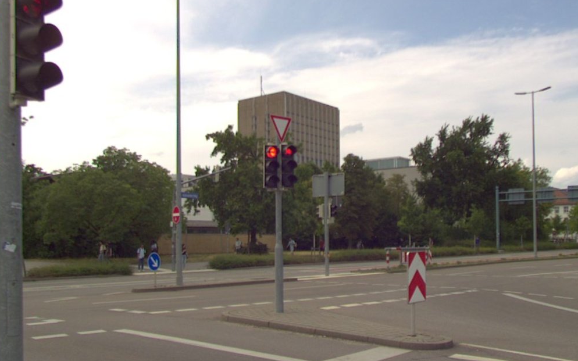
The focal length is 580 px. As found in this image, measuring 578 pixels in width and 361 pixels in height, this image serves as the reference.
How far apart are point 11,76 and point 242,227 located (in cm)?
4617

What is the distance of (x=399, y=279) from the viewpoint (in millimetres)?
22747

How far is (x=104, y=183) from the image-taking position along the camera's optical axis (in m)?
37.8

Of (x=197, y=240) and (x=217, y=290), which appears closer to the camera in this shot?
(x=217, y=290)

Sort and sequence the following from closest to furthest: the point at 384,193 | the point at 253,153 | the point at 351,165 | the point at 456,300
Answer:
1. the point at 456,300
2. the point at 253,153
3. the point at 351,165
4. the point at 384,193

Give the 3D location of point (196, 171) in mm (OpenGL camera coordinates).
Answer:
(-8140, 750, -50832)

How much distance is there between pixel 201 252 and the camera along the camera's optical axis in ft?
201

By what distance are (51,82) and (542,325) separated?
9727mm

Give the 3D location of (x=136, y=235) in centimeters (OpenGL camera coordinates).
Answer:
(-1272, -447, -4824)

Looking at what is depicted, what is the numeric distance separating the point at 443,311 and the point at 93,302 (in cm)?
895

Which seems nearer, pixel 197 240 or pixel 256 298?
pixel 256 298

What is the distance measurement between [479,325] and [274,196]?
128 feet

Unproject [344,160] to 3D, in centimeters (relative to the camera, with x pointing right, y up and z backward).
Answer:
(645, 219, -6804)

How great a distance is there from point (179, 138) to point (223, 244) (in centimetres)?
4446

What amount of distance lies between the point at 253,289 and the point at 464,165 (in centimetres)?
6526

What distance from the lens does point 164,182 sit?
39377 mm

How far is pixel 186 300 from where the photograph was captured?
15.0m

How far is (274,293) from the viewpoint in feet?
56.5

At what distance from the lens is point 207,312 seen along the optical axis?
12.0m

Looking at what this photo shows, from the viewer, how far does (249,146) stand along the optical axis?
5181cm

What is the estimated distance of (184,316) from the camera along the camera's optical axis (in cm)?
1118

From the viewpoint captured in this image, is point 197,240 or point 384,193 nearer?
point 197,240

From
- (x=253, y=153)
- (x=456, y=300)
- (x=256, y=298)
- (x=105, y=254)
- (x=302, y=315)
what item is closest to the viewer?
(x=302, y=315)
